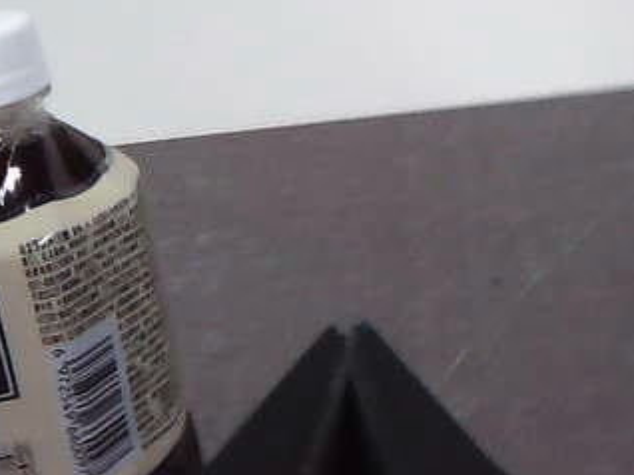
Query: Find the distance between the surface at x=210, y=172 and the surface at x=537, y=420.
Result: Around 0.355 m
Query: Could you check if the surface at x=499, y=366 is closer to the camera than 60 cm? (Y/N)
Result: Y
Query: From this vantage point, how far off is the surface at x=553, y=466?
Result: Around 0.351 m
